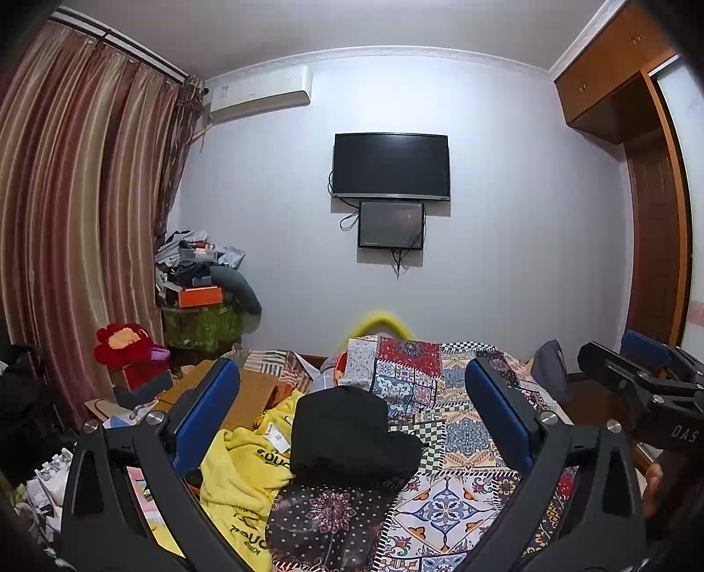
* **the red plush toy @ (126, 348) camera depth (centimeters):** 73.4
* **the black garment @ (352, 436) depth value (centimeters):** 48.5
* **camera range to the black television @ (392, 165) (centimeters):** 153.0
* **proximity winner the smaller screen @ (390, 225) vs the yellow garment @ (238, 475):** yellow garment
* **depth at the surface at (127, 220) (centimeters):** 120.9
* **the patchwork bedspread @ (462, 440) z-depth (centimeters):** 49.9
* **the surface at (418, 171) z-depth (centimeters):** 151.3
* **estimated 3D distance, the surface at (341, 369) to the red plush toy @ (126, 348) (centimeters):** 83.6
